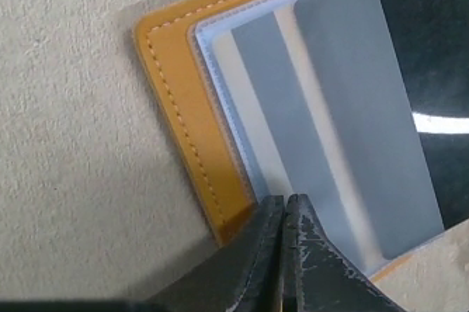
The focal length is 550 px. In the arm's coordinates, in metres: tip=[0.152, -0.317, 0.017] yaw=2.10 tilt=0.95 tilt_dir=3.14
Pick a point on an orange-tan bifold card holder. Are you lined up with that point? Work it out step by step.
Orange-tan bifold card holder: pixel (318, 76)
Where the gripper would land if lowered straight down: (267, 201)
Offset right in the image: about 0.012 m
Offset up in the image: about 0.036 m
Image right, in the arm's axes = (cos(yaw), sin(yaw)) = (cos(2.10), sin(2.10)) = (-0.505, 0.863)
Image up, in the arm's axes = (-sin(yaw), cos(yaw)) = (-0.863, -0.505)
Move = offset right * image right + offset up * image up = 0.012 * (-0.505, 0.863) + 0.036 * (-0.863, -0.505) = (-0.037, -0.008) m
New position = tip + move = (0.152, -0.317) + (-0.037, -0.008) = (0.115, -0.325) m
Length of the move = sqrt((-0.037)^2 + (-0.008)^2) = 0.038 m
Lined up (within 0.02 m)? 0.038 >= 0.02, so no
